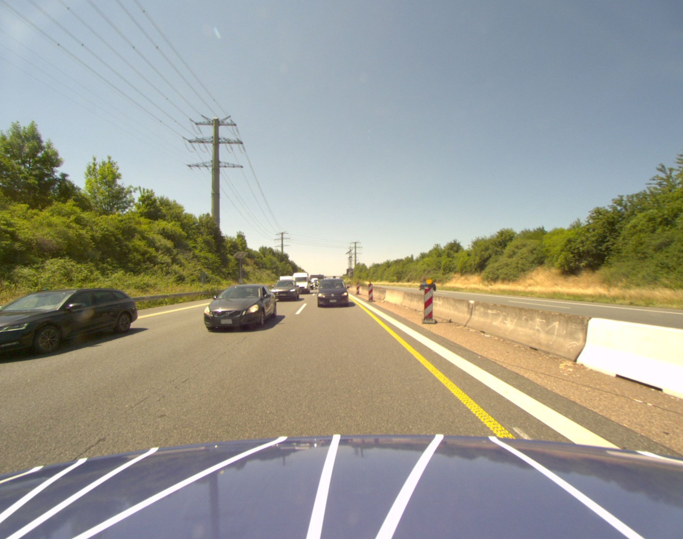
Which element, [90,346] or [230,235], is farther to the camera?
[230,235]

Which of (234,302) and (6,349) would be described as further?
(234,302)

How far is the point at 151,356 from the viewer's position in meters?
6.87

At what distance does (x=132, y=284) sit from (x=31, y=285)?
26.8 ft

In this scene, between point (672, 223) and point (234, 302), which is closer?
point (234, 302)

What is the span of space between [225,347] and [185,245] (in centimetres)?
3683

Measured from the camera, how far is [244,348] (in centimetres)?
745

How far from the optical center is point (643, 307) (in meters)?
20.3

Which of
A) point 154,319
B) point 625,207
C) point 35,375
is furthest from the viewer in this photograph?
point 625,207

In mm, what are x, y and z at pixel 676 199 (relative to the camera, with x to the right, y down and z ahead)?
(27310, -5632, 25565)

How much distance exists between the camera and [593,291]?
86.9 ft

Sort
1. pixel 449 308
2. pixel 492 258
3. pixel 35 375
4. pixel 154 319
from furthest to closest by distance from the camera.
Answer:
pixel 492 258, pixel 154 319, pixel 449 308, pixel 35 375

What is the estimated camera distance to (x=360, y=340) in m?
8.12

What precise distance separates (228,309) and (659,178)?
126 ft

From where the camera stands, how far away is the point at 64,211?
23.9 meters

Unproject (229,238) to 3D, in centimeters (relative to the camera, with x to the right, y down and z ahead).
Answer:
(-2353, -638, 6359)

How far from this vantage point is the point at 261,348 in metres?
7.40

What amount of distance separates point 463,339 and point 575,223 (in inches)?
1790

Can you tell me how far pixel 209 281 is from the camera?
37.9m

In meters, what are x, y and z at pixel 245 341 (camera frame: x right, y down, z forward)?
(-2.70, 2.01, 8.31)

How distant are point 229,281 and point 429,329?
1503 inches

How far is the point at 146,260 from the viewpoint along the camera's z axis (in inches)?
1146

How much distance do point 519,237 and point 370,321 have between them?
1918 inches
